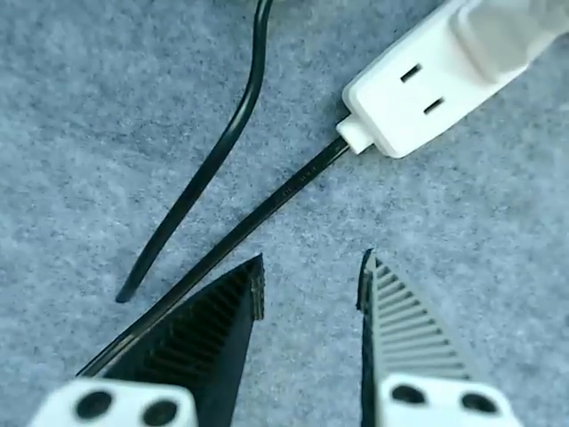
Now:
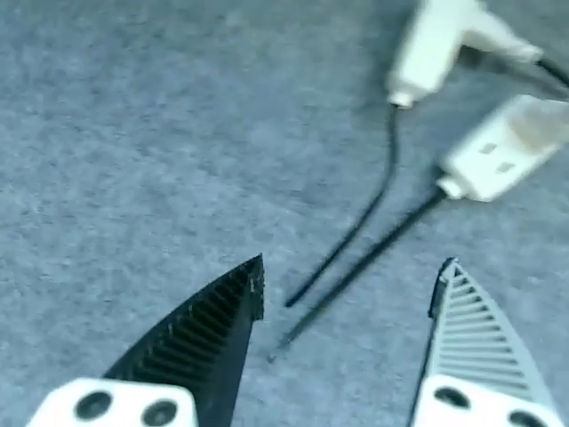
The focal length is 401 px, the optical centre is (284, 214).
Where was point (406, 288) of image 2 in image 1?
[290, 277]
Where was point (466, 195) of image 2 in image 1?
[373, 147]
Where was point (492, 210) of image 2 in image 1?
[411, 169]
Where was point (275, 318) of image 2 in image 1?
[106, 315]
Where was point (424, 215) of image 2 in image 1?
[317, 176]
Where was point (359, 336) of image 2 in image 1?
hidden
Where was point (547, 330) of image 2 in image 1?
[474, 332]
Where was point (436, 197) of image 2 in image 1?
[333, 148]
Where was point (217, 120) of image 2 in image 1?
out of view
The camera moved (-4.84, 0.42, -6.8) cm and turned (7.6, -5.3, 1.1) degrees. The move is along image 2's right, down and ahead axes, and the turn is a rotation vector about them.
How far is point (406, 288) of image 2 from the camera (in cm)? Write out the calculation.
In image 1: (290, 277)
Lens distortion: small
With the camera's turn undone = (290, 277) rotated by (-7.6, 5.3, -1.1) degrees = (330, 333)
Shift in x = 330 − 406 = -76 px
Pixels from centre = 330 − 284 = 46 px
Depth = (focal length × move right − pixels from centre × move ahead) ÷ shift = (401 × (-4.84) − 46 × (-6.8)) ÷ (-76) = (-1940.84 − (-312.8)) ÷ (-76) = -1628.04 ÷ (-76) = 21.4 cm
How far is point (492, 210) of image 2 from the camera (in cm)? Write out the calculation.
In image 1: (411, 169)
Lens distortion: small
With the camera's turn undone = (411, 169) rotated by (-7.6, 5.3, -1.1) degrees = (452, 219)
Shift in x = 452 − 492 = -40 px
Pixels from centre = 452 − 284 = 168 px
Depth = (focal length × move right − pixels from centre × move ahead) ÷ shift = (401 × (-4.84) − 168 × (-6.8)) ÷ (-40) = (-1940.84 − (-1142.4)) ÷ (-40) = -798.44 ÷ (-40) = 20.0 cm
